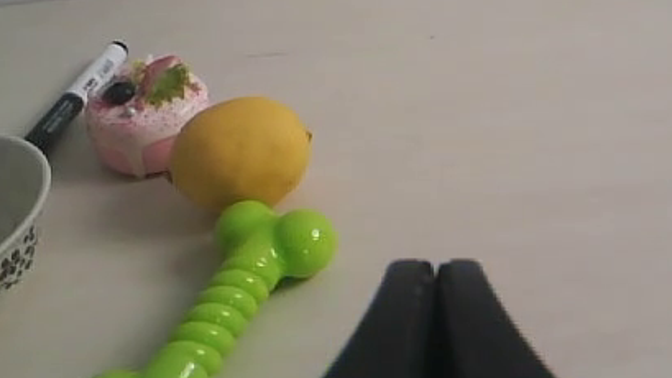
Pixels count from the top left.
Q: Between the claim that the pink toy cake is further left than the lemon and the claim that the lemon is further left than the pink toy cake, which is correct, the first claim or the second claim?
(a) the first claim
(b) the second claim
A: a
Q: Pick the item nearer the photo's right edge: the pink toy cake or the lemon?
(a) the lemon
(b) the pink toy cake
A: a
